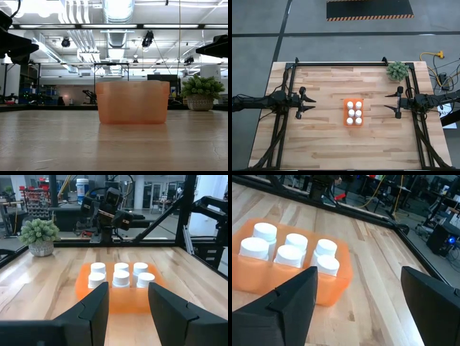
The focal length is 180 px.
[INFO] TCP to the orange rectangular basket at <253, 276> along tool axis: 0.118 meters.
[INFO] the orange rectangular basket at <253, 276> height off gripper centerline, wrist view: Down 0.070 meters.
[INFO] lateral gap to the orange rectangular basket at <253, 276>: Left 0.136 meters.
